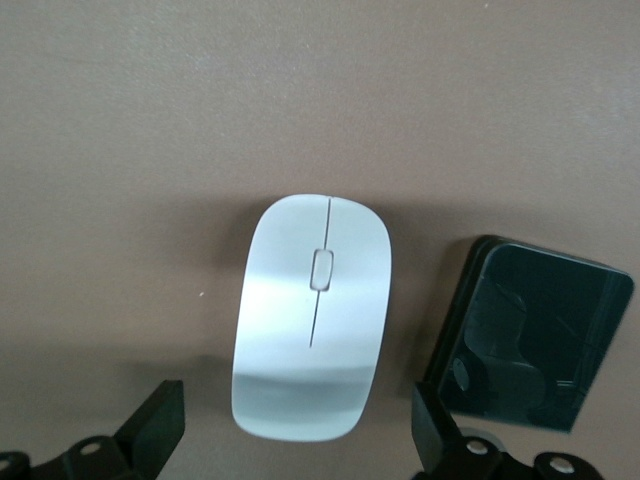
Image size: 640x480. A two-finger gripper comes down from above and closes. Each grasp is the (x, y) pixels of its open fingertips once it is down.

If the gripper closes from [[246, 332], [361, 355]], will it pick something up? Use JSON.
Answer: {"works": false, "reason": "too_narrow"}

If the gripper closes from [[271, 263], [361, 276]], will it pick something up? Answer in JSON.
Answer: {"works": false, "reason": "too_narrow"}

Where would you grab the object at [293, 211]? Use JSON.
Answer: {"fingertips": [[213, 313], [398, 329]]}

